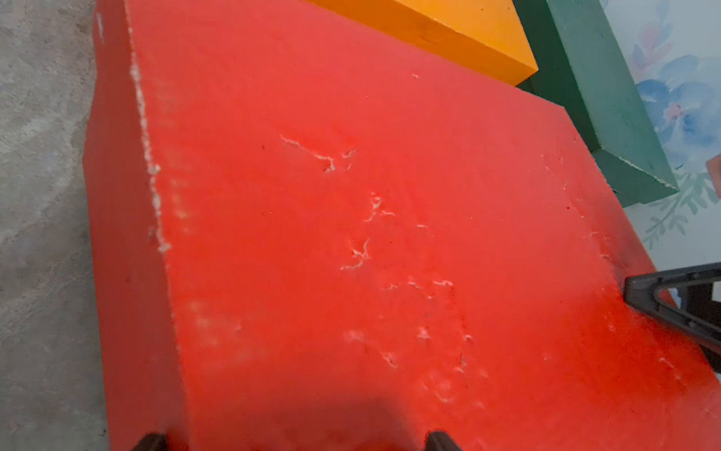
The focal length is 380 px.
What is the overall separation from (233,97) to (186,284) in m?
0.057

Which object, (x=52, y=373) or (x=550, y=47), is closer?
(x=52, y=373)

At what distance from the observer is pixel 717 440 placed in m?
0.259

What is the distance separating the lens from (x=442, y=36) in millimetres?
281

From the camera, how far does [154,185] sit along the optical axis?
8.3 centimetres

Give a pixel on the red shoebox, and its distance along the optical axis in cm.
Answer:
(351,236), 11.9 cm

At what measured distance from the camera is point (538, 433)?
0.469ft

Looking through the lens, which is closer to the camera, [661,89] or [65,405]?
[65,405]

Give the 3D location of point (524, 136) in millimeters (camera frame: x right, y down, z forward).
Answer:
(98, -51, 257)

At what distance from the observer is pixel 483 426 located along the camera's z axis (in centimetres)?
12.5

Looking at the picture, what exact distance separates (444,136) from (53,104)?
0.703ft

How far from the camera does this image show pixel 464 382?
12.7 centimetres

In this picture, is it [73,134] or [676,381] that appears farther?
[676,381]

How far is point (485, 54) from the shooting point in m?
0.319

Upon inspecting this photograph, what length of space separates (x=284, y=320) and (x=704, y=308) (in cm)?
31.9

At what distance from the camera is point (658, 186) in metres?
0.544

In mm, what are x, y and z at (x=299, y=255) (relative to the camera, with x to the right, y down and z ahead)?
(-17, 8, 103)

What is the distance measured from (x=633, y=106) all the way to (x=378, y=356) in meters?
0.615
